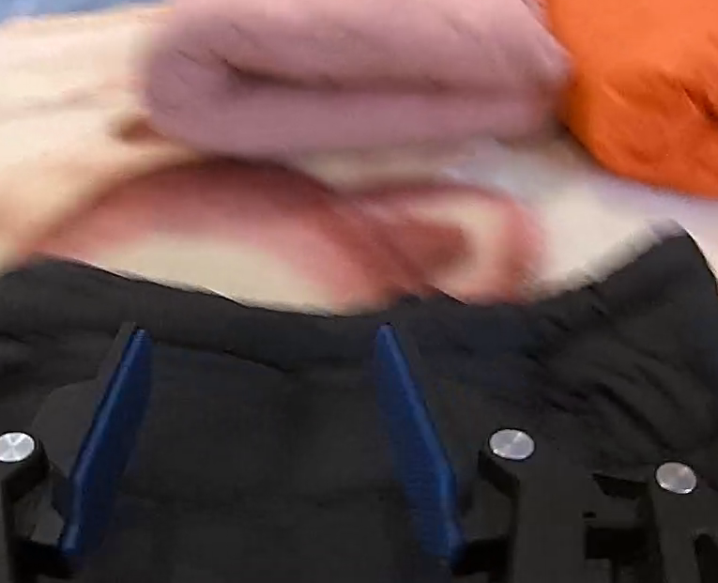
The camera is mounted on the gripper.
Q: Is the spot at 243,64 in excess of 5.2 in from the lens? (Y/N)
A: Y
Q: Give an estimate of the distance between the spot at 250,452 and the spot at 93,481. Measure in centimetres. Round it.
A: 8
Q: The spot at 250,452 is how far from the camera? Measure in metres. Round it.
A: 0.16
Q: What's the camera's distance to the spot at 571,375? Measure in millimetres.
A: 179
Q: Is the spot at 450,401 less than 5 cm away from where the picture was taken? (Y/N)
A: N
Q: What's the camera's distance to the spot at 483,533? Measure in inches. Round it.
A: 3
